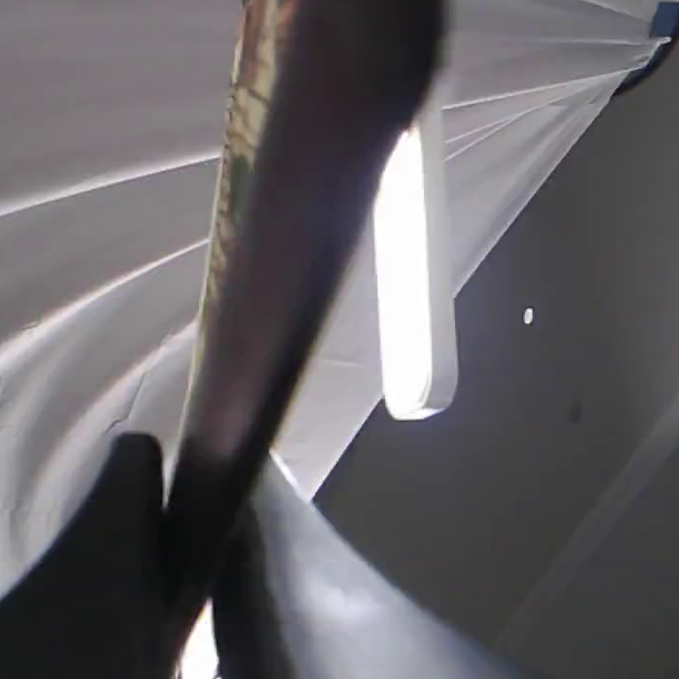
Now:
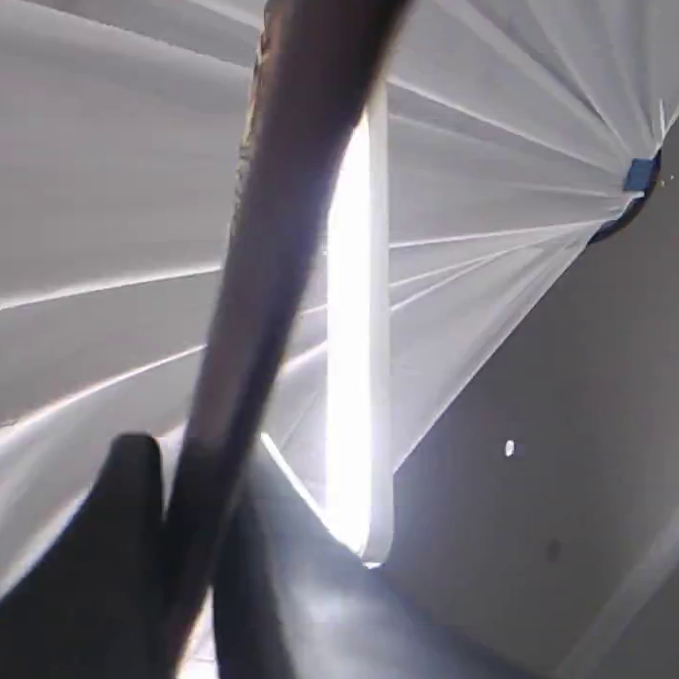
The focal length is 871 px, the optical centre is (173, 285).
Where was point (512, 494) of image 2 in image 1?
[533, 361]
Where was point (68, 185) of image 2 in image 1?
[69, 77]
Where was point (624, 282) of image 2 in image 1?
[643, 139]
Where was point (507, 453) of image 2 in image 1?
[526, 321]
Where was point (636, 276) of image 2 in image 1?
[656, 132]
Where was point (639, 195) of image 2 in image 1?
[666, 40]
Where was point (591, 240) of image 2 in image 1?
[615, 92]
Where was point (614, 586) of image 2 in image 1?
[637, 442]
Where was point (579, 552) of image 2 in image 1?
[601, 412]
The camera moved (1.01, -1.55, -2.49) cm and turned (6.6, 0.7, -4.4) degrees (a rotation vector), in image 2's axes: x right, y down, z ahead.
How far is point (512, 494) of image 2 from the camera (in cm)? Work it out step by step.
Match in image 1: (533, 361)
Lens distortion: small
Without the rotation = (533, 361) rotated by (-6.6, -0.7, 4.4) degrees = (516, 490)
Disparity in x = 516 − 512 = 4 px, too small to triangulate
Estimated depth ≈ 350.5 cm
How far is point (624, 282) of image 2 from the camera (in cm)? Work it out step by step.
Match in image 1: (643, 139)
Lens distortion: small
Without the rotation = (643, 139) rotated by (-6.6, -0.7, 4.4) degrees = (631, 276)
Disparity in x = 631 − 624 = 7 px, too small to triangulate
Estimated depth ≈ 321.8 cm
